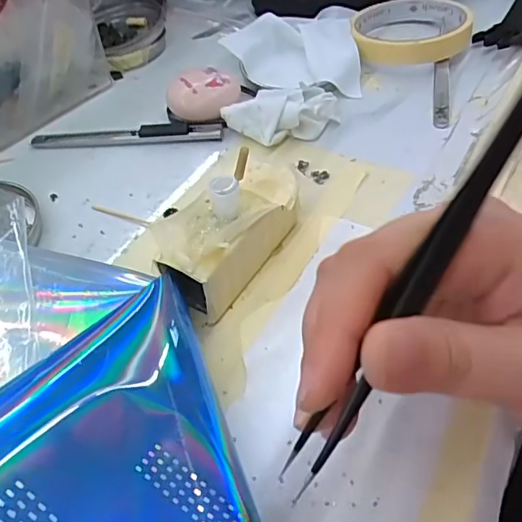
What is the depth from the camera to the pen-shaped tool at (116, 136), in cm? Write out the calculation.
Edges: (31, 141), (223, 129)
Real size parallel to the image plane ≈ 12.6 cm
Apparent size = √((223 - 31)² + (141 - 129)²) = 192 px
Focal length ≈ 520 px
Depth = focal length · real size / apparent size = 520 · 12.6 / 192 = 34.1 cm
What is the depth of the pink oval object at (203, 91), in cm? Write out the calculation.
Edges: (165, 94), (240, 94)
Real size parallel to the image plane ≈ 5.0 cm
Apparent size = 240 - 165 = 75 px
Depth = focal length · real size / apparent size = 520 · 5.0 / 75 = 34.7 cm
